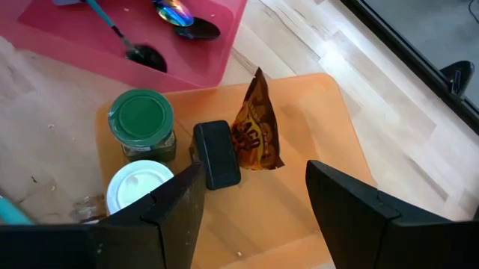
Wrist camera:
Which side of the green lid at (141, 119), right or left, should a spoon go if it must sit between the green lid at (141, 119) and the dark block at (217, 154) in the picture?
Right.
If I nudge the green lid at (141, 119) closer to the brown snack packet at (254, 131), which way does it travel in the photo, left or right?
Right.
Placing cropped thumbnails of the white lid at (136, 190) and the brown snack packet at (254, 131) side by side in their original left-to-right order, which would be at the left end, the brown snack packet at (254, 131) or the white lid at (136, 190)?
The white lid.
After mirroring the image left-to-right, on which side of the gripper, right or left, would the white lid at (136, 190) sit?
Right.
